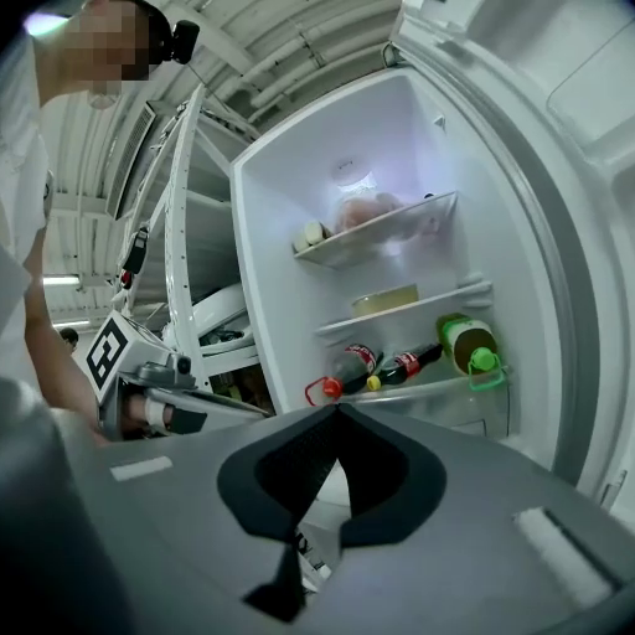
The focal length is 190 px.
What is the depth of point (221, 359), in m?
0.339
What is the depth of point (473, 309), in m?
0.449
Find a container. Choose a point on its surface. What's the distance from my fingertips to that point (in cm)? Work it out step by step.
Where the fingertips would meet: at (331, 402), depth ≈ 10.7 cm
Container: at (385, 299), depth ≈ 41.5 cm
Ahead = object depth − fingertip depth = 41.5 − 10.7 = 30.8 cm
Right of the fingertips ≈ 10.2 cm
Down from the fingertips ≈ -8.8 cm
Total distance = √(ahead² + right² + down²) = √(30.8² + 10.2² + (-8.8)²) = 33.6 cm
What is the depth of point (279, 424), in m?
0.080
